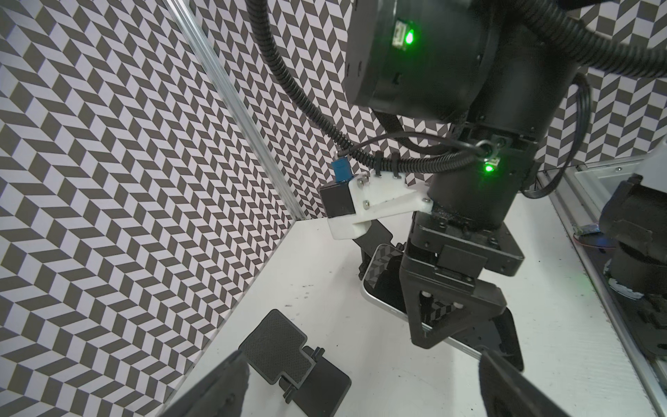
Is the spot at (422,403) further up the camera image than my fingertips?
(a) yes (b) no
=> b
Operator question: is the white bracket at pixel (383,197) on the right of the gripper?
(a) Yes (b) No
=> a
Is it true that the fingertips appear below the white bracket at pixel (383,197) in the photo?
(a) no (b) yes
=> b
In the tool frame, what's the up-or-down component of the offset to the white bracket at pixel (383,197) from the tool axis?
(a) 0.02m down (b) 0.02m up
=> b
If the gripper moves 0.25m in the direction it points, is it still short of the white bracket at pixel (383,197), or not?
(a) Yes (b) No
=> b
